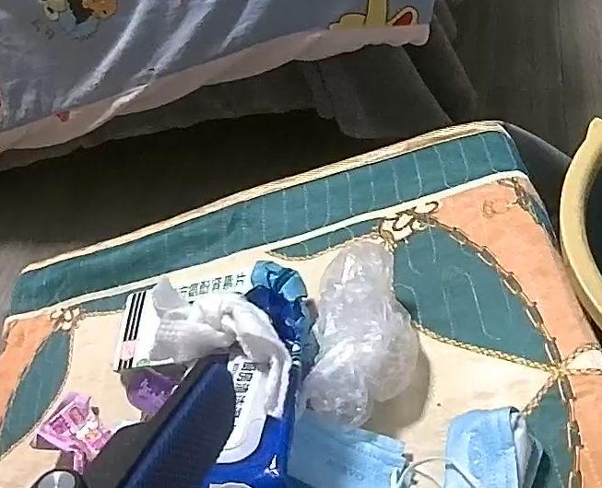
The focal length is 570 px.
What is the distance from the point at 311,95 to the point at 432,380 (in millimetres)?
423

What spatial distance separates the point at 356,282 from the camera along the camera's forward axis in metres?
0.339

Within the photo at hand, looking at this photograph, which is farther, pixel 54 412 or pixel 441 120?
pixel 441 120

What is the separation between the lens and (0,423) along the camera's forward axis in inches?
17.88

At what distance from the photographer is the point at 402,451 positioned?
0.997 ft

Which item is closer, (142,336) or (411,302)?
(411,302)

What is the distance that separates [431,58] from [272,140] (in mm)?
365

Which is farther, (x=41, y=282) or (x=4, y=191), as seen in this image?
(x=4, y=191)

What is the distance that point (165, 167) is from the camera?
1000mm

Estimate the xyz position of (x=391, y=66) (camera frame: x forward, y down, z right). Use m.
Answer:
(0.601, -0.196, 0.095)

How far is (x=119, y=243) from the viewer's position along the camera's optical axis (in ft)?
1.699

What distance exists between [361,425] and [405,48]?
0.437 metres

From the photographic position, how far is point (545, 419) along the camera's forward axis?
28.5cm

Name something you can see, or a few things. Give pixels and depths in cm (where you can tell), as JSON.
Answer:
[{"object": "blue face masks", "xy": [462, 474], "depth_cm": 26.0}, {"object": "clear plastic wrap", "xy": [365, 336]}, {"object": "cushion-topped table", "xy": [563, 308], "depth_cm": 31.9}]

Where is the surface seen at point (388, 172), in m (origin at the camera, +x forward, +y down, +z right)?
(0.451, -0.057, 0.070)

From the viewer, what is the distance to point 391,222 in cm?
42.0

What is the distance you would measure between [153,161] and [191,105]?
12.25 inches

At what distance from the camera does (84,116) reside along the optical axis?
76.3cm
